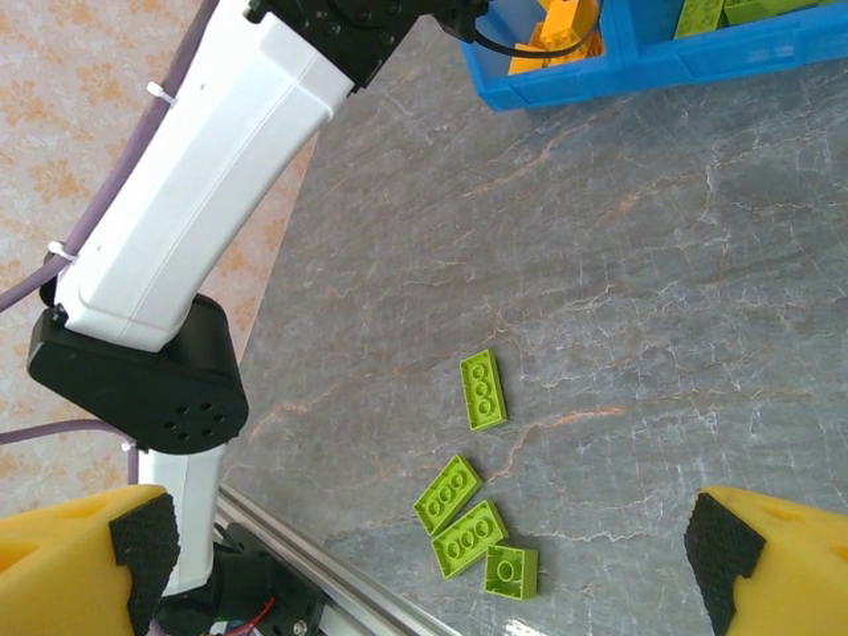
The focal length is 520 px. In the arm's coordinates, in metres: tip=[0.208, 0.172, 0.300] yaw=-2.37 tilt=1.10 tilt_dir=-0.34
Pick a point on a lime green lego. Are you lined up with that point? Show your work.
Lime green lego: pixel (478, 530)
Spot straight below the gripper: (773, 551)
Gap right in the picture: about -0.194 m
Gap up in the picture: about 0.021 m
Picture right, in the arm's axes = (cos(yaw), sin(yaw)) = (cos(-2.37), sin(-2.37)) = (-0.717, -0.697)
Picture up, in the arm's axes = (-sin(yaw), cos(yaw)) = (0.697, -0.717)
Move = gap right * picture right + gap up * picture up = -0.194 * (-0.717, -0.697) + 0.021 * (0.697, -0.717) = (0.154, 0.120) m
Target = tip + move = (0.208, 0.172) + (0.154, 0.120) = (0.362, 0.292) m
Length of the move = sqrt(0.154^2 + 0.120^2) = 0.195 m
Lined up (within 0.02 m)? 0.195 >= 0.02, so no
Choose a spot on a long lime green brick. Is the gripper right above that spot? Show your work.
Long lime green brick: pixel (457, 482)
Spot straight below the gripper: (773, 551)
Gap right in the picture: about -0.213 m
Gap up in the picture: about 0.059 m
Picture right, in the arm's axes = (cos(yaw), sin(yaw)) = (cos(-2.37), sin(-2.37)) = (-0.717, -0.697)
Picture up, in the arm's axes = (-sin(yaw), cos(yaw)) = (0.697, -0.717)
Move = gap right * picture right + gap up * picture up = -0.213 * (-0.717, -0.697) + 0.059 * (0.697, -0.717) = (0.194, 0.106) m
Target = tip + move = (0.208, 0.172) + (0.194, 0.106) = (0.402, 0.278) m
Length of the move = sqrt(0.194^2 + 0.106^2) = 0.221 m
Lined up (within 0.02 m)? 0.221 >= 0.02, so no
